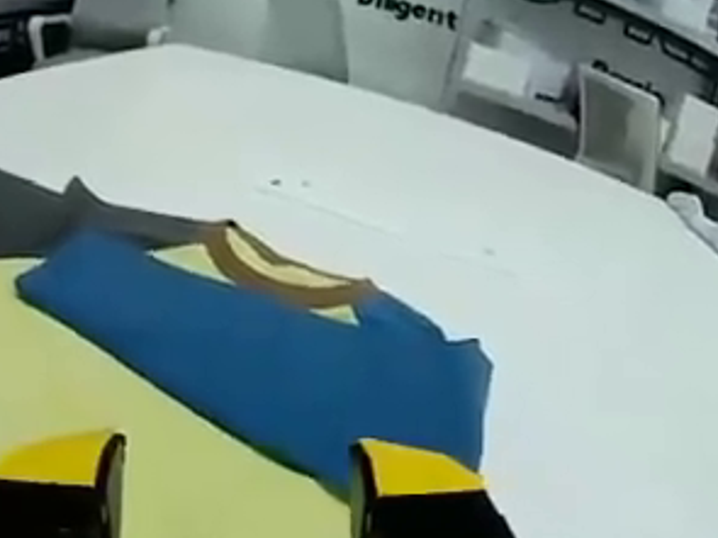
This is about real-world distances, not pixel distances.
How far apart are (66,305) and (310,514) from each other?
18.1 centimetres

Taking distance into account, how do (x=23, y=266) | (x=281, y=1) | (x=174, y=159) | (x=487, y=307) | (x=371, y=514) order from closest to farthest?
(x=371, y=514)
(x=23, y=266)
(x=487, y=307)
(x=174, y=159)
(x=281, y=1)

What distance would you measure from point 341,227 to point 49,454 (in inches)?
15.30

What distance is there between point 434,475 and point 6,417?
0.205 meters

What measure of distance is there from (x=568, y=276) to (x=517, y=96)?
1.585 m

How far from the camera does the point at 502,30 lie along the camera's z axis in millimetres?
1999

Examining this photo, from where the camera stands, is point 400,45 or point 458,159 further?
point 400,45

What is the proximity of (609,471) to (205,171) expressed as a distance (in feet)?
1.447

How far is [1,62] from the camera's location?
5.172 ft

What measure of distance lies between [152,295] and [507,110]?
2.191 meters

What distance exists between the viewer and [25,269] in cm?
27.8

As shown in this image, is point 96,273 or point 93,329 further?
point 96,273

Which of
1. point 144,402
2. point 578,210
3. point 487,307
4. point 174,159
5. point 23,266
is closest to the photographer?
point 144,402

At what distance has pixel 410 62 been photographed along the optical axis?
2.452 m

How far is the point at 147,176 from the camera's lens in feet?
1.461

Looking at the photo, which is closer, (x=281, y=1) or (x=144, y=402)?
(x=144, y=402)

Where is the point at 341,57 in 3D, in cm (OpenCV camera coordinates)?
(-4.3, -87.9, 203.3)

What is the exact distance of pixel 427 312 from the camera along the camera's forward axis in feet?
1.268

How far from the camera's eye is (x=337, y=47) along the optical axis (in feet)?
6.575

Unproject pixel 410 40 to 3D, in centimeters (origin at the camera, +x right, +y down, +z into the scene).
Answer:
(30.2, -112.1, 240.1)

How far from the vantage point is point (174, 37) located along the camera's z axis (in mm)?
2264

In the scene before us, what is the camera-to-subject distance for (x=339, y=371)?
29.7 centimetres

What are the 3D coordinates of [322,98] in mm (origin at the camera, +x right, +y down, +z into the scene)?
(-57, -296, 864)
